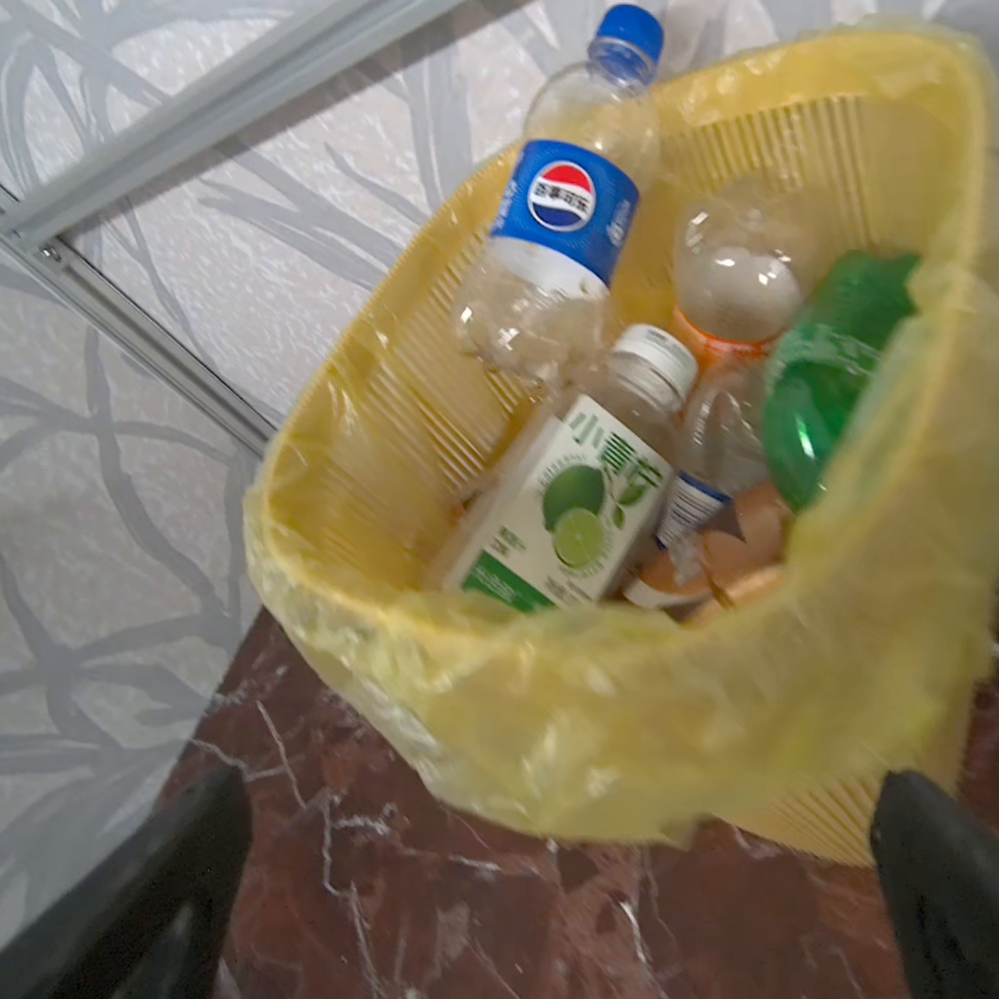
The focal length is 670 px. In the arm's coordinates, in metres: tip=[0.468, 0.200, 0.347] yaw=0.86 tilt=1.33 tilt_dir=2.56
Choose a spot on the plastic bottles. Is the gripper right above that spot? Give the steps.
Plastic bottles: at (737, 285)
Going straight down, the gripper lands: below the image
Gap right in the image ≈ 0.048 m
Gap up in the image ≈ 0.221 m
Image right, in the arm's axes = (cos(yaw), sin(yaw)) = (cos(0.86), sin(0.86)) = (0.652, 0.758)
Image up, in the arm's axes = (-sin(yaw), cos(yaw)) = (-0.758, 0.652)
Move = gap right × image right + gap up × image up = 0.048 × (0.652, 0.758) + 0.221 × (-0.758, 0.652) = (-0.136, 0.180) m
Goal = tip + move = (0.468, 0.200) + (-0.136, 0.180) = (0.332, 0.380) m
Length of the move = √((-0.136)² + 0.180²) = 0.226 m
Lined up (within 0.02 m)? 0.226 ≥ 0.02, so no
